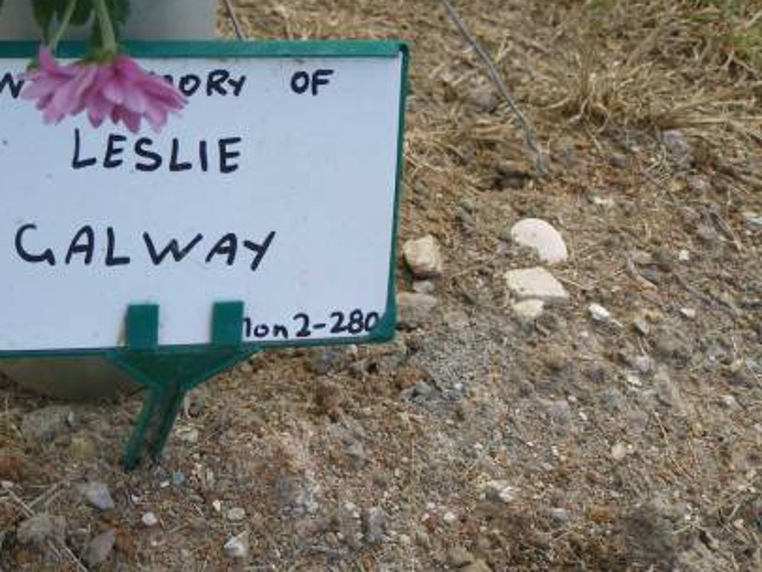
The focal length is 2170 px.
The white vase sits 75.9 cm from the camera.
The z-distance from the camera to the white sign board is 74.3 cm.
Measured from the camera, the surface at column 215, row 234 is 74.8 cm away.
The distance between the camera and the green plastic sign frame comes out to 74.5 cm.
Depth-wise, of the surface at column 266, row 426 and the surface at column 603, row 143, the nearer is the surface at column 266, row 426.
